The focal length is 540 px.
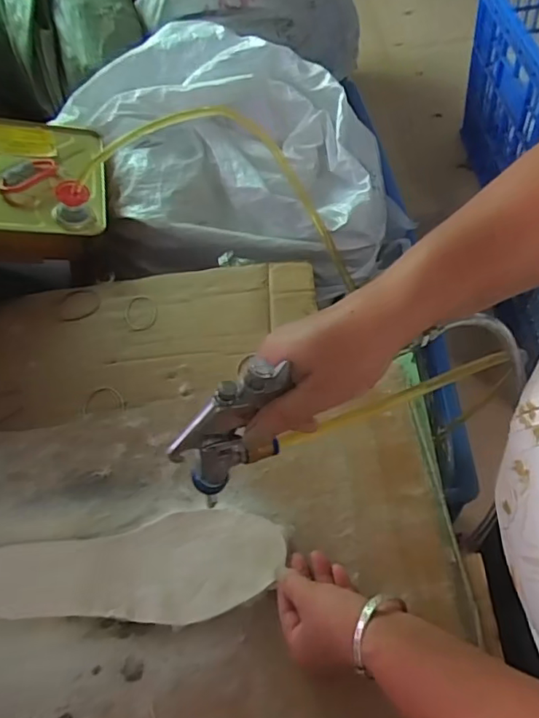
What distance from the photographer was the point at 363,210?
0.774 m

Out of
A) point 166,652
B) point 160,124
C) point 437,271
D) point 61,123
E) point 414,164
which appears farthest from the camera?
point 414,164

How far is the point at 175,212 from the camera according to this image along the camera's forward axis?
0.781 metres

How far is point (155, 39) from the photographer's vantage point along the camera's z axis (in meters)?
0.885

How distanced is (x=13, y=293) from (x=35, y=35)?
1.969 ft

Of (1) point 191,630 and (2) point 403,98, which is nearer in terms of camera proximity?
(1) point 191,630

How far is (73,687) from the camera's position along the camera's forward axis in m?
0.464

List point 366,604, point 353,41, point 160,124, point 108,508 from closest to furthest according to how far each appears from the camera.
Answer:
point 366,604 → point 108,508 → point 160,124 → point 353,41

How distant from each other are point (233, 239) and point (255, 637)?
517 millimetres

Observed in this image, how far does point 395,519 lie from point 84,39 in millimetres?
972

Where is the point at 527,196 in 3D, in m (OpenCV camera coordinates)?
(0.157, -0.099, 0.330)

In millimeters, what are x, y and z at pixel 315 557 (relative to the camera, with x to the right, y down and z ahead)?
(43, 184, 503)

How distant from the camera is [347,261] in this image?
2.688ft

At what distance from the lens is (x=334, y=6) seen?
1074 mm

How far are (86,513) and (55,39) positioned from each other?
923mm

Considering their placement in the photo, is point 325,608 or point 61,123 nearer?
point 325,608

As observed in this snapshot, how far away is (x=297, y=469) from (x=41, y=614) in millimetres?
269

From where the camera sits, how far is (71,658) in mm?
475

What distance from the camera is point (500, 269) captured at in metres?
0.334

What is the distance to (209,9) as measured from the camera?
3.225ft

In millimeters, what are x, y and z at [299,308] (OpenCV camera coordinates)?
(37, -63, 671)

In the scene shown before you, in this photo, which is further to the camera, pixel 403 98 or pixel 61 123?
pixel 403 98

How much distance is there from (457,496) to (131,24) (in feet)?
3.313
